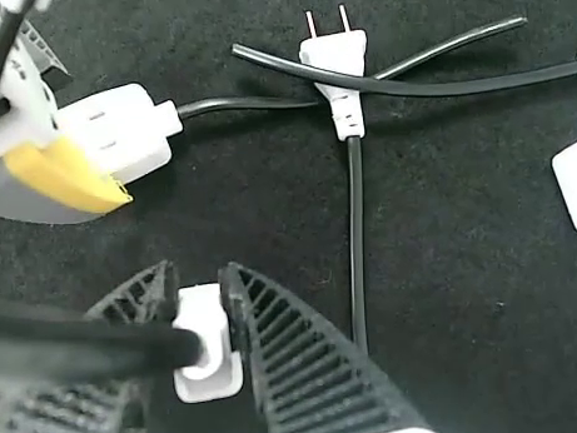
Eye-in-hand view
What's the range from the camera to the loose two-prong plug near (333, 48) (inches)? 8.2 inches from the camera.
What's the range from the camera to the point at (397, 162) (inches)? 8.3 inches from the camera.
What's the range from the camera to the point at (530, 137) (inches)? 8.4 inches from the camera.
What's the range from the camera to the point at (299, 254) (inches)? 8.1 inches from the camera.
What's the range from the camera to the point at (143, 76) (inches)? 8.6 inches from the camera.
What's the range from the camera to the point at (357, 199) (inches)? 8.1 inches from the camera.
